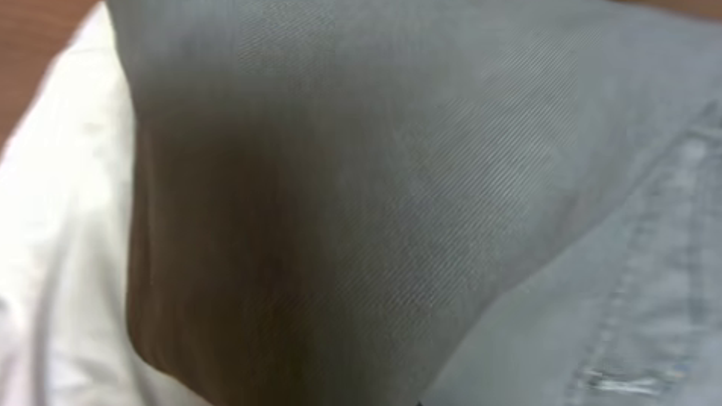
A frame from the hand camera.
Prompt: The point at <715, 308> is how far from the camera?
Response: 0.289 m.

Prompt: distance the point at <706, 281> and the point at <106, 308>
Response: 0.329 m.

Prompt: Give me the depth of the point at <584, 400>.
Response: 0.274 m.

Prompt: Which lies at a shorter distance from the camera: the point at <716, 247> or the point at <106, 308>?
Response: The point at <106, 308>.

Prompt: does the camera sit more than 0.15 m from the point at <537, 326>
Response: Yes.

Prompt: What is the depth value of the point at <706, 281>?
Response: 0.290 m.

